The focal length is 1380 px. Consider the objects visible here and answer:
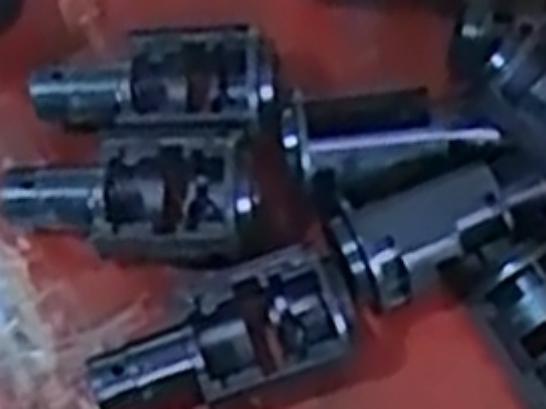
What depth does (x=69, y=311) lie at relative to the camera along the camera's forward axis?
0.29 metres

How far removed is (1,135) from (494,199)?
0.12m

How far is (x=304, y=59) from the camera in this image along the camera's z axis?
0.33 metres

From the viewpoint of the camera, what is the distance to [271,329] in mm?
286

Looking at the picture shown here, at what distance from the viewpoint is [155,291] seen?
29.1cm

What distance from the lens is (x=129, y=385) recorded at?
10.68 inches

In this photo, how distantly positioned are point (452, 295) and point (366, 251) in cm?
2.5

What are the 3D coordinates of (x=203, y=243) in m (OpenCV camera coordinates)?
(-0.014, 0.008, 0.280)

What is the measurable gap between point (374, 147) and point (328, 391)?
0.05 metres

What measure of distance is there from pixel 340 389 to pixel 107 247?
5.6cm

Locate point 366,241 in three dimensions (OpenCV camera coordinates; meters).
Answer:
(0.019, 0.007, 0.275)

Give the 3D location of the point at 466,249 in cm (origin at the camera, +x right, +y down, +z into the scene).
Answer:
(3.9, 0.9, 28.0)

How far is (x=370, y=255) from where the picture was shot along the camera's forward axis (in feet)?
0.90

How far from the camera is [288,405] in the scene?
11.16 inches

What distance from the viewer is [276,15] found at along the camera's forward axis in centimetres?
32.6

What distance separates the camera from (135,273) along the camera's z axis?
294 mm
